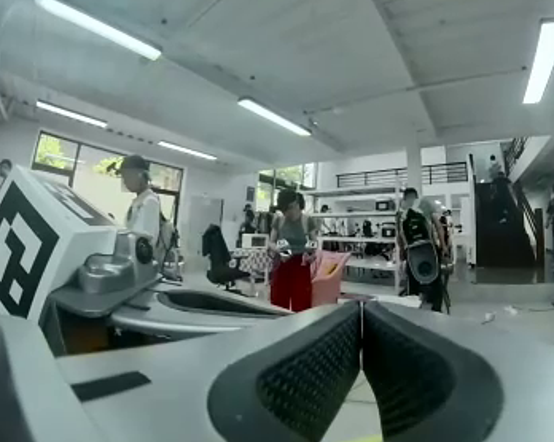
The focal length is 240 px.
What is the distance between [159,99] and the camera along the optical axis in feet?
11.57

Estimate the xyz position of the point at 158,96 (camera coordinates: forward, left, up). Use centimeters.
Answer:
(342.4, 189.7, 177.5)

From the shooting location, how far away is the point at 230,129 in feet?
14.35

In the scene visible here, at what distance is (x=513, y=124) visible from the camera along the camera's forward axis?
2378 mm

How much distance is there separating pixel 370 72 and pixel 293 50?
3.022 feet

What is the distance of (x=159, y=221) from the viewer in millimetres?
1811

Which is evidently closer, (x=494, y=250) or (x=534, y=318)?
(x=534, y=318)

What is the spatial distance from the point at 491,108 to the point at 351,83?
2194 mm

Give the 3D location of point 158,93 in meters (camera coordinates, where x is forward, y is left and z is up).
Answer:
(3.335, 1.861, 1.781)

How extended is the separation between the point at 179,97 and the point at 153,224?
2.57m

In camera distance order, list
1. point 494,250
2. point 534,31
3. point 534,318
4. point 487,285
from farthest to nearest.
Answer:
point 494,250 > point 487,285 > point 534,318 > point 534,31

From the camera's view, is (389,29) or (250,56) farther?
(250,56)

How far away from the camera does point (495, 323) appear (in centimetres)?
213.7

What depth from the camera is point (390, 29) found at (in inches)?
58.70

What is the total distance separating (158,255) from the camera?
1.76m

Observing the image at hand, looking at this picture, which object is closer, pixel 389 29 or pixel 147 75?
pixel 389 29

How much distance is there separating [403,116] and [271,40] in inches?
92.22

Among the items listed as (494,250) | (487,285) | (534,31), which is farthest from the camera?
(494,250)

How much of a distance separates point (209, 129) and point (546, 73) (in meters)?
5.03

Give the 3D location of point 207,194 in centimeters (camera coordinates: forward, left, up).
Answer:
(643.5, 179.1, 64.2)

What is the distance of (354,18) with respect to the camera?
5.216 ft

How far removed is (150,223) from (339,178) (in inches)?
194.55

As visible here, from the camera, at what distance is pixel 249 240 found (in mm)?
4776
